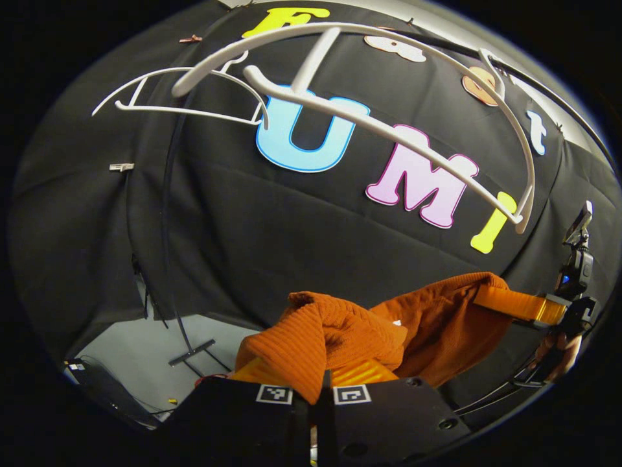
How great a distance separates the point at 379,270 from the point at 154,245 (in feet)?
3.100

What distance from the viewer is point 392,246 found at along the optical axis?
0.652 meters

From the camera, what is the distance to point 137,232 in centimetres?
65.4

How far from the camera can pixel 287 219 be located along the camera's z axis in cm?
66.8

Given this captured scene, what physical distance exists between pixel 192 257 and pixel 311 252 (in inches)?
22.05

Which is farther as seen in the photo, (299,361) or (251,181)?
(251,181)

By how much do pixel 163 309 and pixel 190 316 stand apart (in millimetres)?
195

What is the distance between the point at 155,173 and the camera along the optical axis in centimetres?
58.9

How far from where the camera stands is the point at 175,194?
657mm

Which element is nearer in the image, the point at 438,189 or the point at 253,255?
the point at 438,189

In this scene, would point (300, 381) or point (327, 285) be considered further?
point (327, 285)

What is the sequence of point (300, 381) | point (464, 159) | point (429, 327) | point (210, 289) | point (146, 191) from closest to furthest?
point (300, 381), point (429, 327), point (464, 159), point (146, 191), point (210, 289)

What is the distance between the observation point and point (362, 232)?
2.121ft

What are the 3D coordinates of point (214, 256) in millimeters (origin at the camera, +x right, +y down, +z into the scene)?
(-422, 112, 827)

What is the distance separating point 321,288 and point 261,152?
2.012 ft

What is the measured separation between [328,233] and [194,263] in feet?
2.127

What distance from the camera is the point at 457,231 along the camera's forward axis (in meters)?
0.579

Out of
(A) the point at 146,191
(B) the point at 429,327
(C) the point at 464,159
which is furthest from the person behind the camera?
(A) the point at 146,191

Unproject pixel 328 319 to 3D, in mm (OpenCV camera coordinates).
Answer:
(9, 53, 104)

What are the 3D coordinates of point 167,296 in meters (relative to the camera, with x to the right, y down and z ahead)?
(-0.781, 0.383, 0.877)

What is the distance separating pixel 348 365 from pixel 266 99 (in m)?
0.706

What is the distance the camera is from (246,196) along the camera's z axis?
25.60 inches

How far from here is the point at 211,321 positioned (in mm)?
1085
